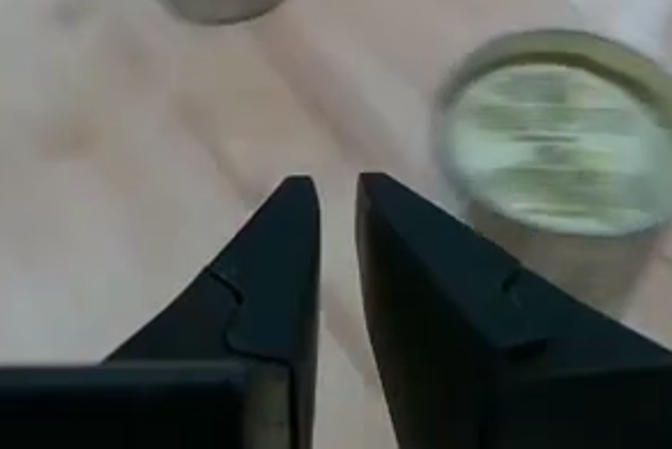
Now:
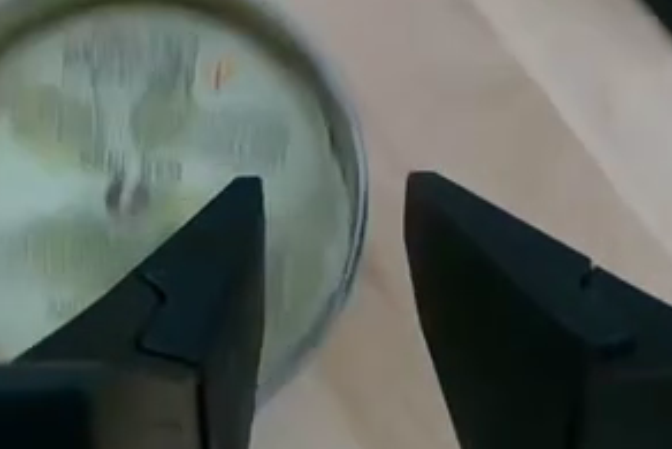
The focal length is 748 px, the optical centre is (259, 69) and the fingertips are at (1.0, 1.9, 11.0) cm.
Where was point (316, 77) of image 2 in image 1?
[642, 88]
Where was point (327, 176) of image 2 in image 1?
[665, 142]
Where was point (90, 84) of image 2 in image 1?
[512, 102]
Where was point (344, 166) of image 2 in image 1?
out of view
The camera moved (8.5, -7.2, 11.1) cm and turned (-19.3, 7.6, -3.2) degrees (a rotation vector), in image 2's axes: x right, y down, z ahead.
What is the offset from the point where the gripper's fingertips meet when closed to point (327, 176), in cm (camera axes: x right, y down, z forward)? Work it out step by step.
Same point in image 1: (665, 142)
Lens distortion: small
Corrected for the turn = (665, 142) rotated by (19.3, -7.6, 3.2) degrees = (553, -91)
Shift in y = -91 − 176 = -267 px
Pixels from centre = -91 − 69 = -160 px
Depth = (focal length × move down − pixels from centre × move ahead) / shift = (748 × (-7.2) − (-160) × 11.1) / (-267) = (-5385.6 − (-1776)) / (-267) = -3609.6 / (-267) = 13.5 cm
Right of the camera = (x − centre x) × depth / focal length = (327 − 259) × 13.5 / 748 = 1.2 cm
Down from the camera = (y − centre y) × depth / focal length = (176 − 69) × 13.5 / 748 = 1.9 cm
From the fingertips = (right, down, depth) − fingertips = (1.2, 1.9, 13.5) − (1.0, 1.9, 11.0) = (0.2, 0.0, 2.5) cm
If I closed now, would that point be between the fingertips? no
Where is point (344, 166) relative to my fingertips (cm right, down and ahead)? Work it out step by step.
Same point in image 1: out of view, so can't triangulate
Depth ≈ 12.9 cm
Right of the camera = (x − centre x) × depth / focal length = (344 − 259) × 12.9 / 748 = 1.5 cm
Down from the camera = (y − centre y) × depth / focal length = (166 − 69) × 12.9 / 748 = 1.7 cm
From the fingertips = (right, down, depth) − fingertips = (1.5, 1.7, 12.9) − (1.0, 1.9, 11.0) = (0.5, -0.2, 1.9) cm
If I closed now, would that point be between the fingertips? no
